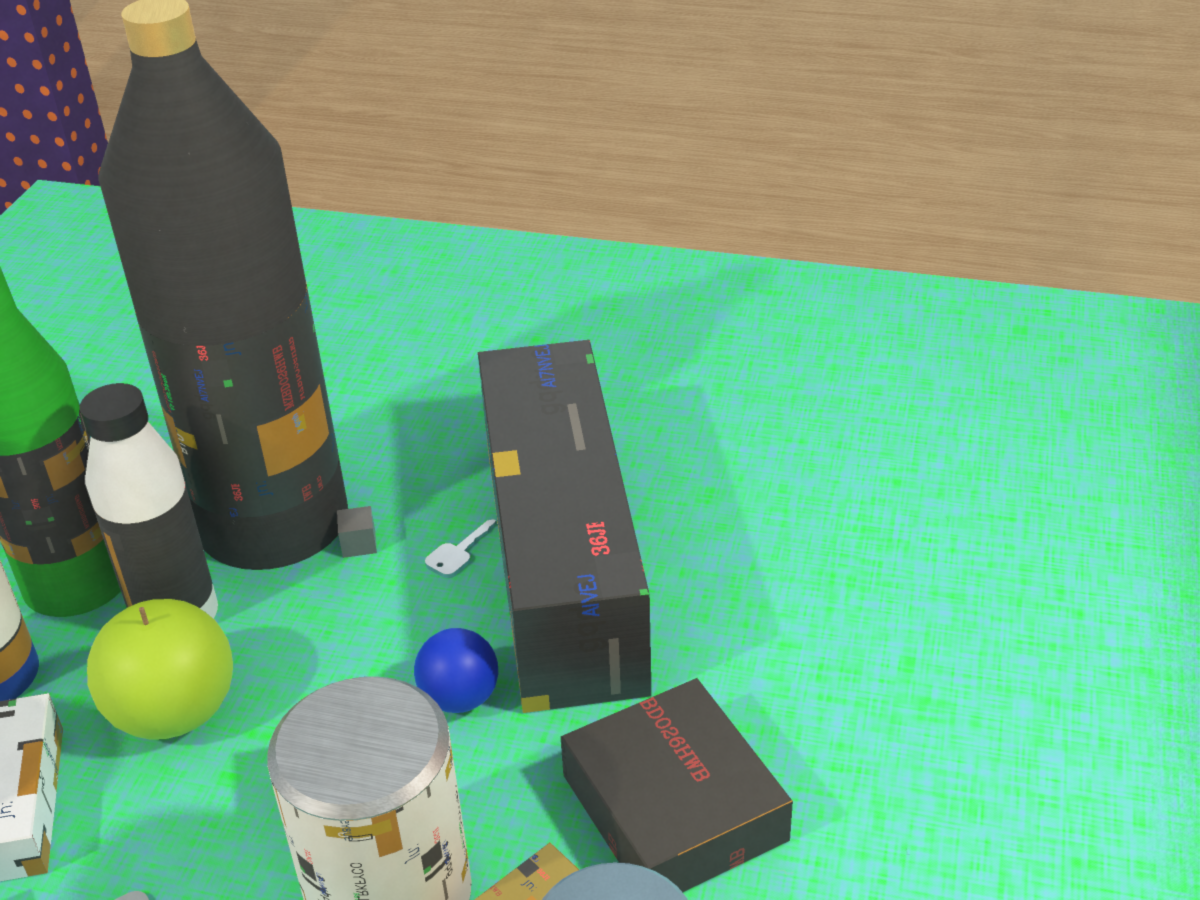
ok so the box @ 564,530 and the surface at 949,41, which one is further away from the camera in this shot

The surface at 949,41.

Let me know the depth of the surface at 501,180. No need to be exact. Write numbers in words.

Ninety-seven inches.

Depth to the surface at 1063,813, please. No need to be exact. Write numbers in words.

Twenty-eight inches.

Determine whether the surface at 217,510 or the can @ 370,794 is closer to the camera.

The can @ 370,794.

What's the range from the camera to the key @ 454,555? No need to be exact. Write numbers in words.

Thirty-four inches.

Quick check: how far is the can @ 370,794 from the key @ 454,555? No need to be exact. Write numbers in words.

Eleven inches.

How far is the ball @ 456,669 from where the picture was taken? No need to be exact. Write numbers in words.

Twenty-nine inches.

From this vantage point, how far off is the surface at 616,398? No need to be exact. Write numbers in words.

Thirty-eight inches.

